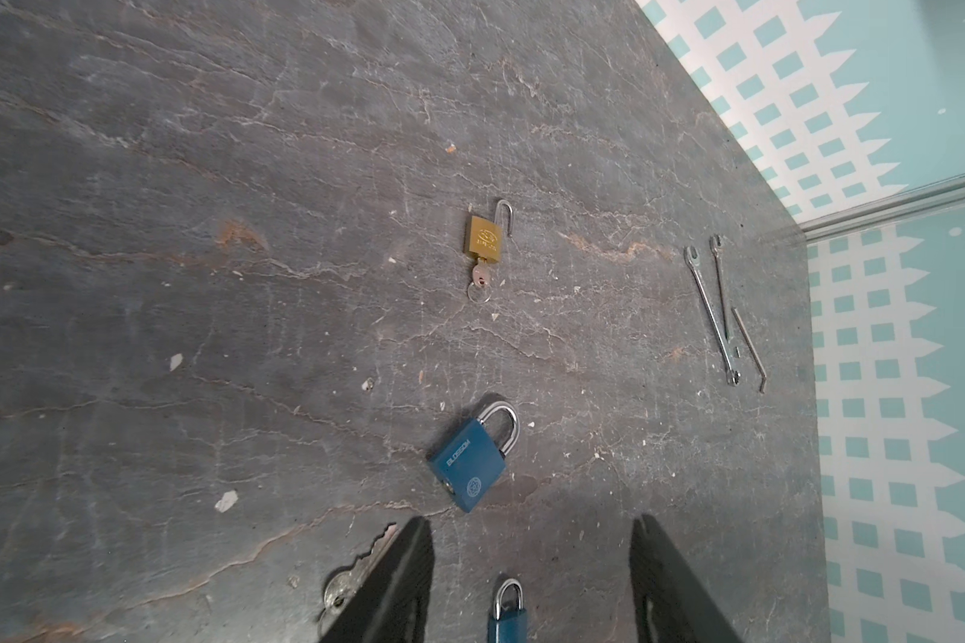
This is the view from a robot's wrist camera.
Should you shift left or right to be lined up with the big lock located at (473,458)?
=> left
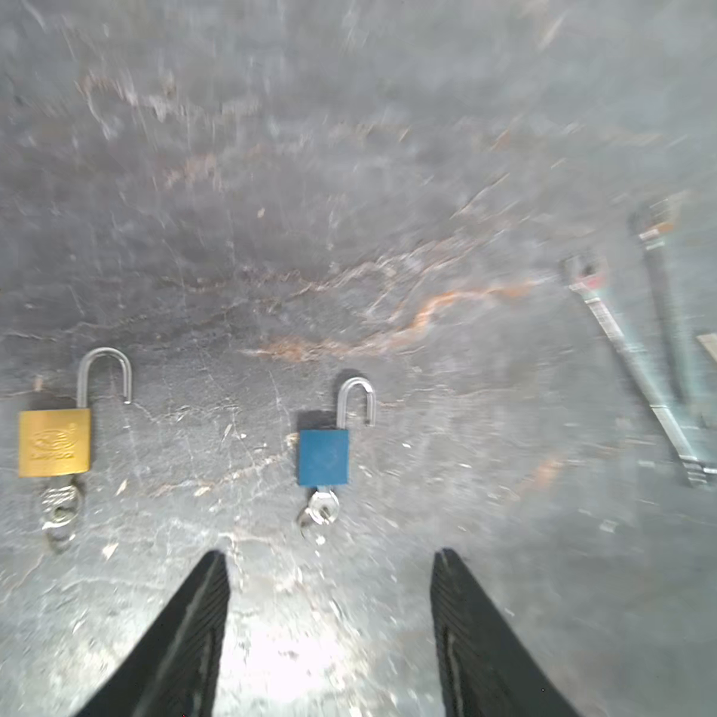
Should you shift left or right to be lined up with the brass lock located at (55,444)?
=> left
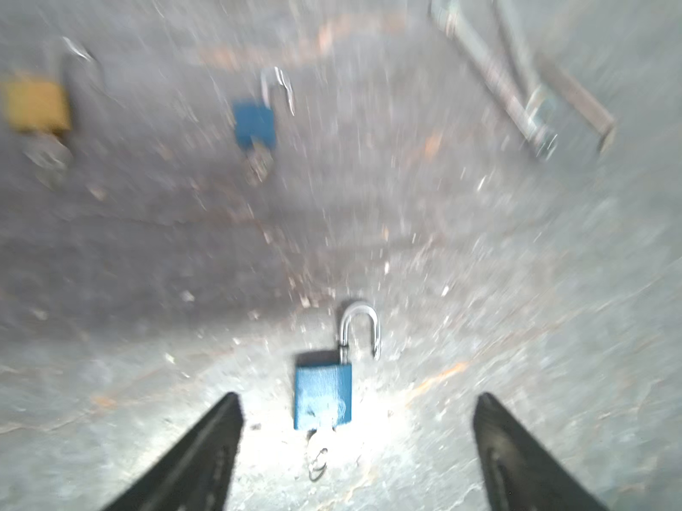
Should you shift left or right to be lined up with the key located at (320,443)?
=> left
